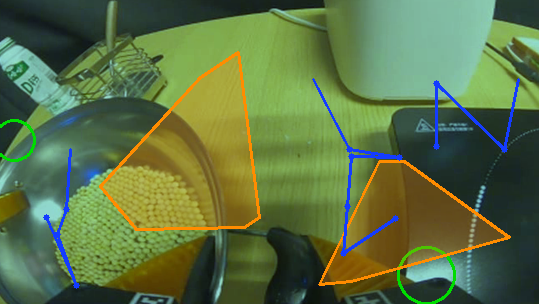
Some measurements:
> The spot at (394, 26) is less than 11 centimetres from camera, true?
No
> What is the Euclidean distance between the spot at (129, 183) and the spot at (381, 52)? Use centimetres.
25.2 centimetres
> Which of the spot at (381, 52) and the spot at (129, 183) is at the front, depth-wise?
The spot at (381, 52)
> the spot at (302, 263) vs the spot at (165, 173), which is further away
The spot at (165, 173)
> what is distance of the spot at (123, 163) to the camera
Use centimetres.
21.2 centimetres
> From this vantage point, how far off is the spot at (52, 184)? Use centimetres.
18.6 centimetres
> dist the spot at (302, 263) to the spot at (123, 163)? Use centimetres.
19.3 centimetres
